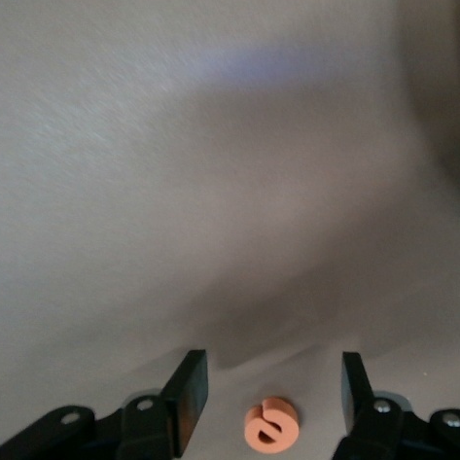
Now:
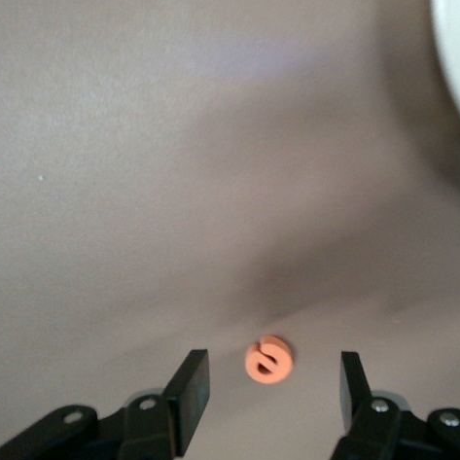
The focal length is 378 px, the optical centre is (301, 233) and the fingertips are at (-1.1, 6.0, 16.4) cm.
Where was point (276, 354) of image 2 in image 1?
[281, 420]
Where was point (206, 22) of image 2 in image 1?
[185, 32]
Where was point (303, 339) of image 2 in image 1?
[311, 398]
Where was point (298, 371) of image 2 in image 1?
[305, 437]
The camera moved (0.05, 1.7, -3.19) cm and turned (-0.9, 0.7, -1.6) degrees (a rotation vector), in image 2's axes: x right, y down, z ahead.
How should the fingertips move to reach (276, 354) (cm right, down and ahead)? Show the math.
In image 1: (281, 420)
Lens distortion: small
Corrected for the turn = (281, 420) rotated by (0.9, -0.7, 1.6) degrees = (271, 412)
Parallax in y = 412 - 354 = 58 px
Pixels from centre = 412 - 233 = 179 px
Depth = (focal length * move down - pixels from centre * move ahead) / parallax = (378 * 1.7 - 179 * (-3.19)) / 58 = (642.6 - (-571.01)) / 58 = 1213.61 / 58 = 20.9 cm
Right of the camera = (x - centre x) * depth / focal length = (276 - 301) * 20.9 / 378 = -1.4 cm
Down from the camera = (y - centre y) * depth / focal length = (354 - 233) * 20.9 / 378 = 6.7 cm
Offset = (right, down, depth) - fingertips = (-1.4, 6.7, 20.9) - (-1.1, 6.0, 16.4) = (-0.3, 0.7, 4.5) cm
Between the fingers? no
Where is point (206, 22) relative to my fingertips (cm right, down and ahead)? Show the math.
In image 1: (185, 32)
Lens distortion: small
Corrected for the turn = (185, 32) rotated by (0.9, -0.7, 1.6) degrees = (185, 20)
Parallax in x = 185 - 206 = -21 px
Pixels from centre = 185 - 301 = -116 px
Depth = (focal length * move right - pixels from centre * move ahead) / parallax = (378 * 0.05 - (-116) * (-3.19)) / (-21) = (18.9 - 370.04) / (-21) = -351.14 / (-21) = 16.7 cm
Right of the camera = (x - centre x) * depth / focal length = (206 - 301) * 16.7 / 378 = -4.2 cm
Down from the camera = (y - centre y) * depth / focal length = (22 - 233) * 16.7 / 378 = -9.3 cm
Offset = (right, down, depth) - fingertips = (-4.2, -9.3, 16.7) - (-1.1, 6.0, 16.4) = (-3.1, -15.3, 0.3) cm
Between the fingers? no
